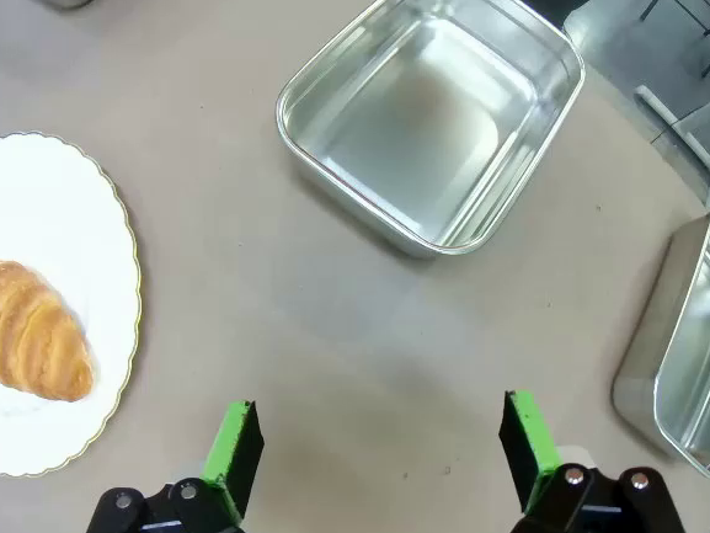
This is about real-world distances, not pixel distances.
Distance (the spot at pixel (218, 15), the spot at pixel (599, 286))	33 cm
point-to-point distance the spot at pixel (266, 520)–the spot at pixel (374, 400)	10 cm
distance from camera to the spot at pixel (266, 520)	23 cm
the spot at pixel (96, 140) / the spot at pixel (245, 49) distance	12 cm
